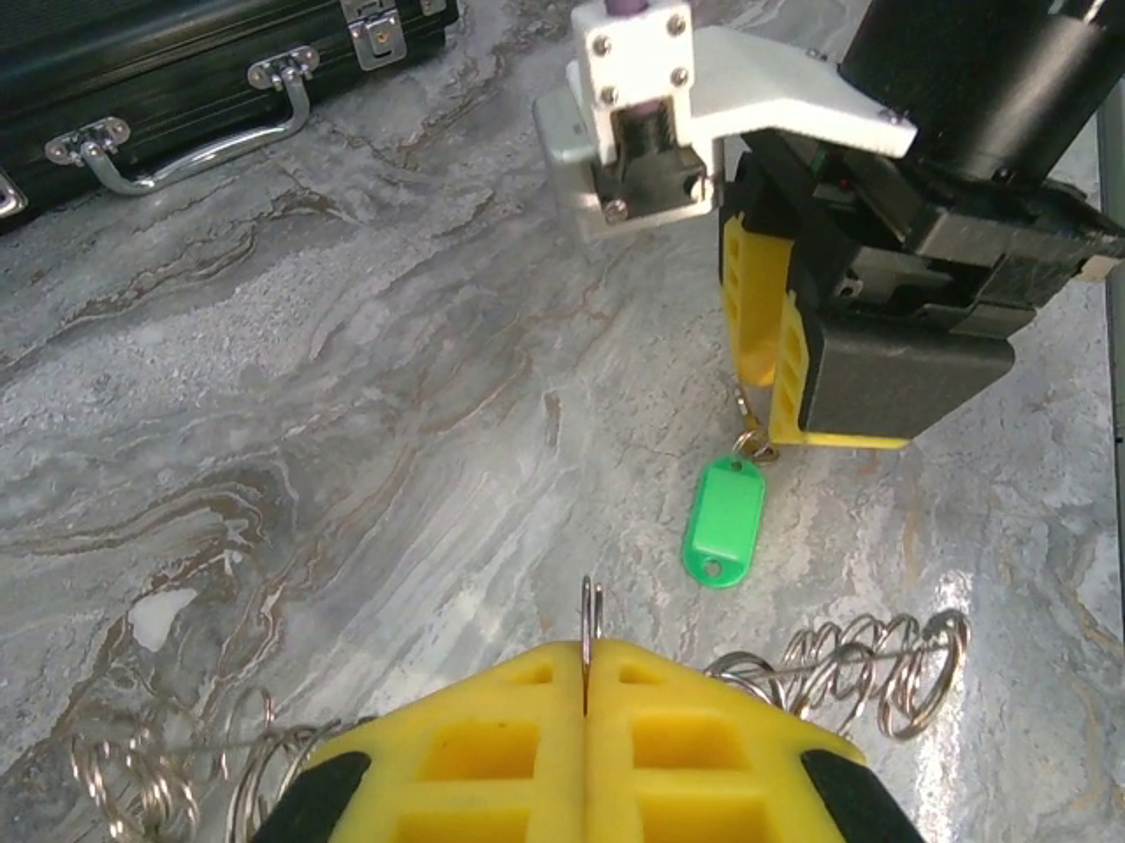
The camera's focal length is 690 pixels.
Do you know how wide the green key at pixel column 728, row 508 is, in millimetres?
The green key at pixel column 728, row 508: about 22 millimetres.
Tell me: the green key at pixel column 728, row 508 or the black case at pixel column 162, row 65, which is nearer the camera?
The green key, I think.
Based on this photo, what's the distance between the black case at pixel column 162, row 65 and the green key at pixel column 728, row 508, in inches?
I get 12.3 inches.
